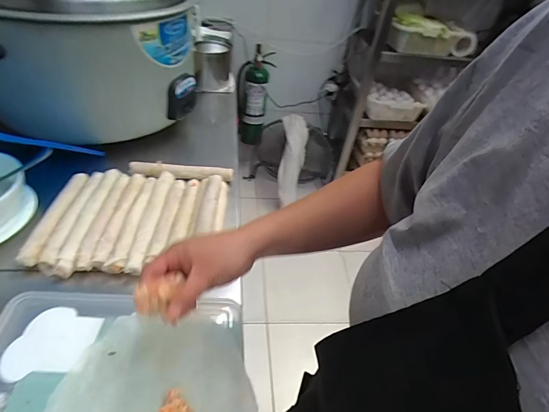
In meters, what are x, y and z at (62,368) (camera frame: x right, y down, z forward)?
(-0.242, 0.185, 0.388)

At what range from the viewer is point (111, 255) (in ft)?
1.649

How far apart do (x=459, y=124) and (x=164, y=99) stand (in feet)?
1.974

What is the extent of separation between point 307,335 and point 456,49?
1.433 meters

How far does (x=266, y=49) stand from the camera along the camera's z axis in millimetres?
1807

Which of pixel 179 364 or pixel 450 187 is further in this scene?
pixel 179 364

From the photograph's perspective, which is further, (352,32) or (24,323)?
(352,32)

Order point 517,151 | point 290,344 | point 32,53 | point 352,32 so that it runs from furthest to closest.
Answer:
1. point 352,32
2. point 290,344
3. point 32,53
4. point 517,151

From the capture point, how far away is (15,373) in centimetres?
37.5

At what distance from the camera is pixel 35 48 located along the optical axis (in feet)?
1.787

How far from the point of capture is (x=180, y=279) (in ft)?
1.224

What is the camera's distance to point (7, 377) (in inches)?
14.61

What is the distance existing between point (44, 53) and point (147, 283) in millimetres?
457

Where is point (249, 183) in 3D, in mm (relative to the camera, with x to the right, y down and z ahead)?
(-152, -137, 2093)

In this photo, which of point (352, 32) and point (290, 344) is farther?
point (352, 32)

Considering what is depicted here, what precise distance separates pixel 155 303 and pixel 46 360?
6.62 inches

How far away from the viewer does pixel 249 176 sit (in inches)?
85.30

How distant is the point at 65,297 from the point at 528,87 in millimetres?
531

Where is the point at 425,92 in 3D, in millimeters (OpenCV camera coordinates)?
(795, -600, 1860)

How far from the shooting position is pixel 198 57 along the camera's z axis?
0.955 m

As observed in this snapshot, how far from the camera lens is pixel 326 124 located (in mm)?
2053

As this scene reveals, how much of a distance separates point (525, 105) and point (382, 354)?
171mm

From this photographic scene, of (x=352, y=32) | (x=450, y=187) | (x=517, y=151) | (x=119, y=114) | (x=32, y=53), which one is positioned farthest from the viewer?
(x=352, y=32)
